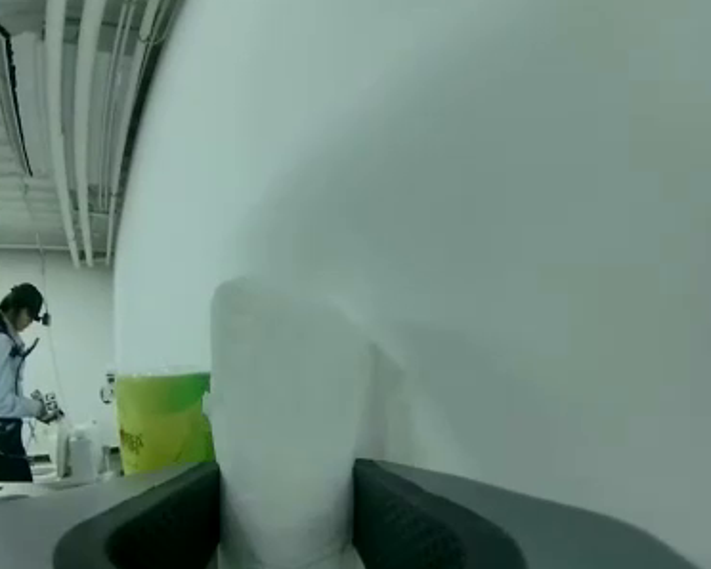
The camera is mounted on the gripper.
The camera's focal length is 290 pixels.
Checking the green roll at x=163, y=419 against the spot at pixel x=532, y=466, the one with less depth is the spot at pixel x=532, y=466.
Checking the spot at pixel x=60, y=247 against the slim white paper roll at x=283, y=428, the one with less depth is the slim white paper roll at x=283, y=428.
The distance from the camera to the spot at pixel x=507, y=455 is 8.0 cm.
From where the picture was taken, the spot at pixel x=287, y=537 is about 6.6 cm away.
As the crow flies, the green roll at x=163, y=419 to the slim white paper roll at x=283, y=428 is 10.0 cm.
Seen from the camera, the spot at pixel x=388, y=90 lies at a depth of 12.1 cm.
